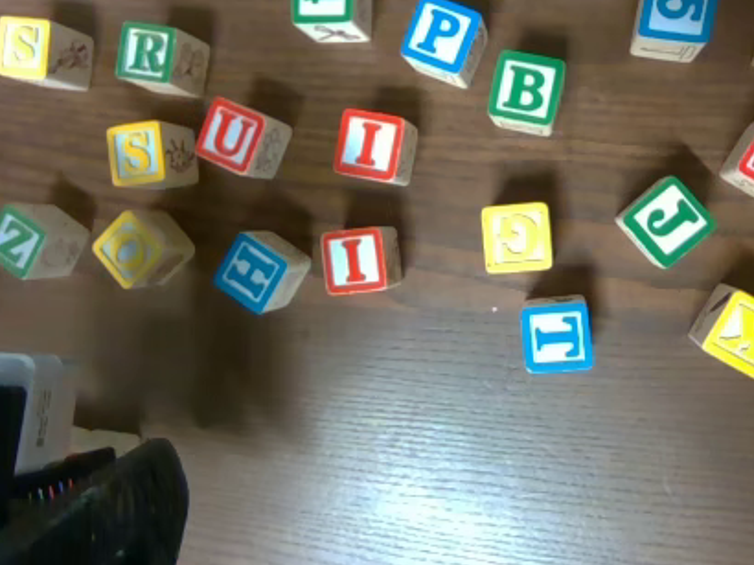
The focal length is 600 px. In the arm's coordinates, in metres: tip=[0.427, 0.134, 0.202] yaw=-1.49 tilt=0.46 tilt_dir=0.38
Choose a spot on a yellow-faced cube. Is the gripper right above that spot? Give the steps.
Yellow-faced cube: pixel (517, 227)
Going straight down, the gripper lands at: (528, 333)
Offset right in the image ≈ -0.005 m
Offset up in the image ≈ 0.048 m
Image right, in the arm's axes = (cos(yaw), sin(yaw)) = (cos(-1.49), sin(-1.49)) = (0.081, -0.997)
Image up, in the arm's axes = (-sin(yaw), cos(yaw)) = (0.997, 0.081)
Move = offset right · image right + offset up · image up = -0.005 · (0.081, -0.997) + 0.048 · (0.997, 0.081) = (0.047, 0.009) m
Goal = tip + move = (0.427, 0.134) + (0.047, 0.009) = (0.474, 0.143) m
Length of the move = √(0.047² + 0.009²) = 0.048 m
Lined up (within 0.02 m)? 0.048 ≥ 0.02, so no
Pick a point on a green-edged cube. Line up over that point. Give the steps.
Green-edged cube: pixel (668, 221)
Going straight down, the gripper lands at: (528, 333)
Offset right in the image ≈ 0.061 m
Offset up in the image ≈ 0.050 m
Image right, in the arm's axes = (cos(yaw), sin(yaw)) = (cos(-1.49), sin(-1.49)) = (0.081, -0.997)
Image up, in the arm's axes = (-sin(yaw), cos(yaw)) = (0.997, 0.081)
Move = offset right · image right + offset up · image up = 0.061 · (0.081, -0.997) + 0.050 · (0.997, 0.081) = (0.055, -0.057) m
Goal = tip + move = (0.427, 0.134) + (0.055, -0.057) = (0.482, 0.077) m
Length of the move = √(0.055² + (-0.057)²) = 0.079 m
Lined up to begin with (within 0.02 m)? 0.079 ≥ 0.02, so no
